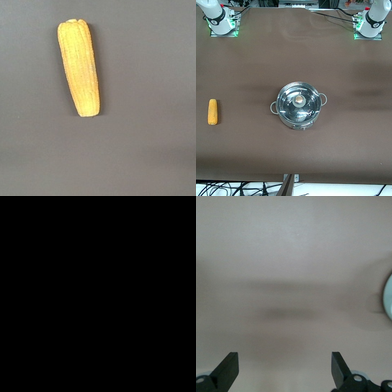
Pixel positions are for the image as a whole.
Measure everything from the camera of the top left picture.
<question>Please report the distance between the lens and the corn at x=79, y=67. Use centimetres.</question>
<answer>Around 43.3 centimetres.</answer>
<question>the corn at x=79, y=67 how wide
Use centimetres.</question>
<answer>Close to 4.9 centimetres.</answer>
<question>Can u tell how long the corn at x=79, y=67 is
Use centimetres.</question>
<answer>15.2 centimetres.</answer>
